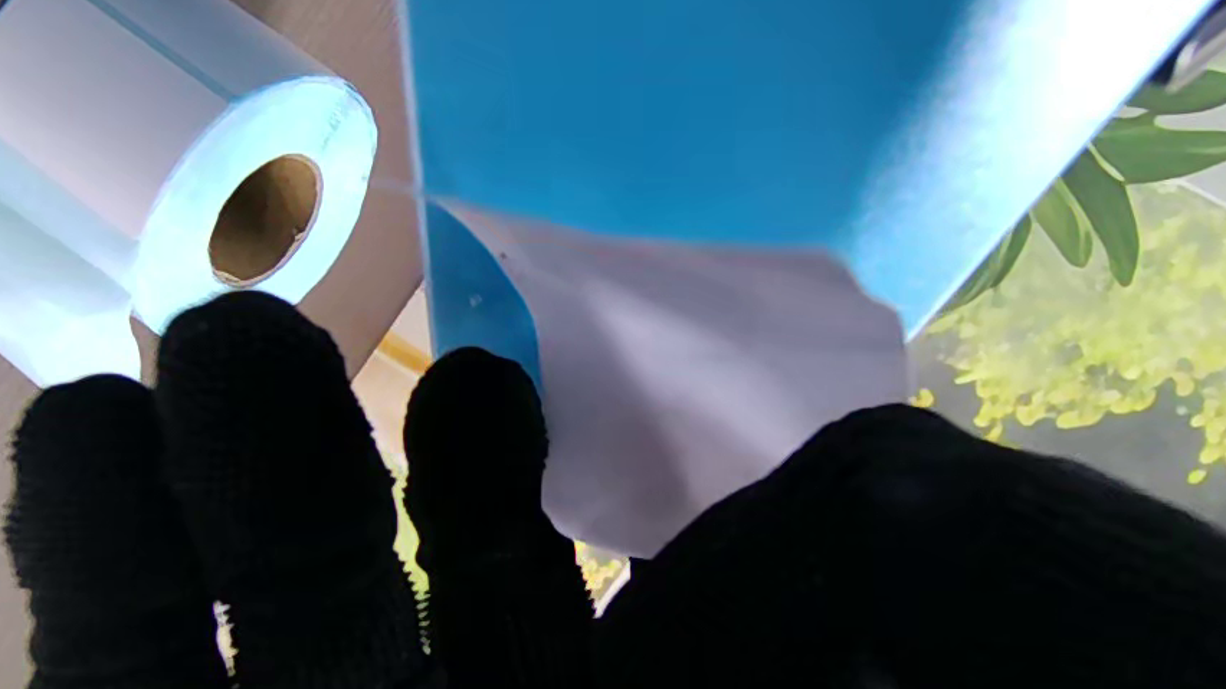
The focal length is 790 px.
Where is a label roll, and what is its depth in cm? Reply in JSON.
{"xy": [156, 161], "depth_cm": 17.6}
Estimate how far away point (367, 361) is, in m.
0.485
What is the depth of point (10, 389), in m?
0.268
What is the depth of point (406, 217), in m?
0.422
